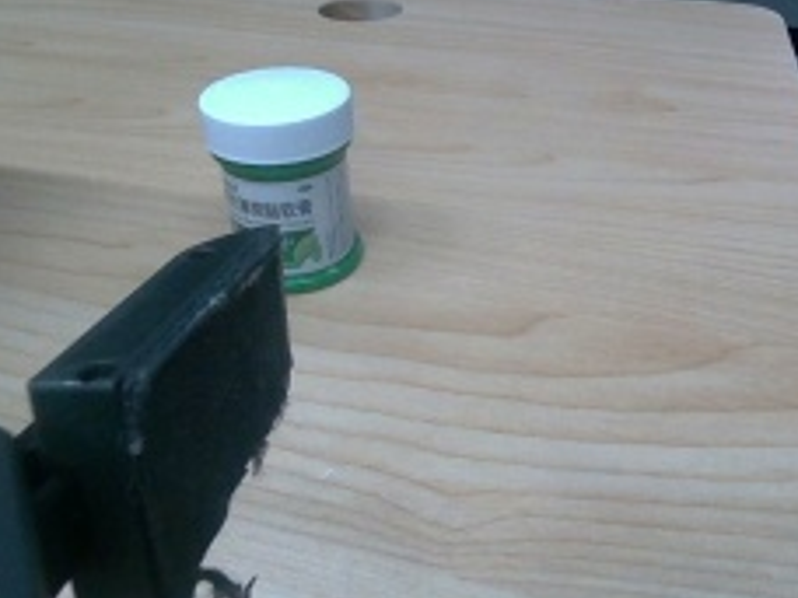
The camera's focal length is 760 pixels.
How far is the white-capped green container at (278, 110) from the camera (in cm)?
19.8
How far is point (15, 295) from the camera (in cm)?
21.4
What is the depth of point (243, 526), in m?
0.15
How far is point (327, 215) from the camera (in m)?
0.21
